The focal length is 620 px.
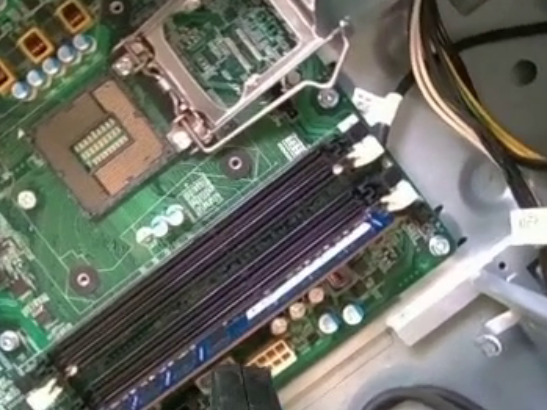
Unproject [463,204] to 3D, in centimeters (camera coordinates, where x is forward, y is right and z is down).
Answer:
(26.1, 7.6, 0.0)

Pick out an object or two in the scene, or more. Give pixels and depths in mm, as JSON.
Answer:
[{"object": "ram", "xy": [278, 284], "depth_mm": 232}]

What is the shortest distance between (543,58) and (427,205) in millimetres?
77

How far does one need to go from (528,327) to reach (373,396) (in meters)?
0.067

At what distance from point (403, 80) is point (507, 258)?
0.272 ft

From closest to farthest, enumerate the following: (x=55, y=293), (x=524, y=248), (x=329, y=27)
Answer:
1. (x=329, y=27)
2. (x=55, y=293)
3. (x=524, y=248)

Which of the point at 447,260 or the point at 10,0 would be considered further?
the point at 447,260

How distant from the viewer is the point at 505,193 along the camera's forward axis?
0.864 feet

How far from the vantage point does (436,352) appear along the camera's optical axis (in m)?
0.269

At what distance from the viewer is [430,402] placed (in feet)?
0.857

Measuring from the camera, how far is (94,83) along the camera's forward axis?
22.8cm

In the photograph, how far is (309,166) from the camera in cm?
23.6

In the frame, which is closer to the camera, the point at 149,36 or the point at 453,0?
the point at 149,36

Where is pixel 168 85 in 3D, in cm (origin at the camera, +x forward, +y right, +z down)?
(22.6, -3.9, -4.4)

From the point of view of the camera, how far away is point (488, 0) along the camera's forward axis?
0.254m

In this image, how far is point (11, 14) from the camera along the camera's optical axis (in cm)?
22.4

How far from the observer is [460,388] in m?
0.271

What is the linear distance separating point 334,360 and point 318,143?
0.297ft
